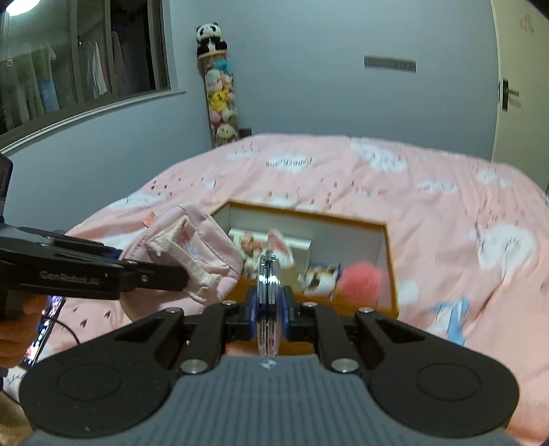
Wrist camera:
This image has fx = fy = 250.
Measured from the camera, the surface at (434,100) is 156 cm away.
The additional distance from the camera to the surface at (360,175), beyond the surface at (345,219), is 36 cm.
The segment joining the surface at (345,219) and the surface at (453,89) has a length of 201 cm.
The surface at (453,89) has a depth from the camera of 143 cm.
The camera sees the surface at (225,192) at a depth of 74 cm.
The z-distance from the camera to the surface at (92,105) is 121 cm.
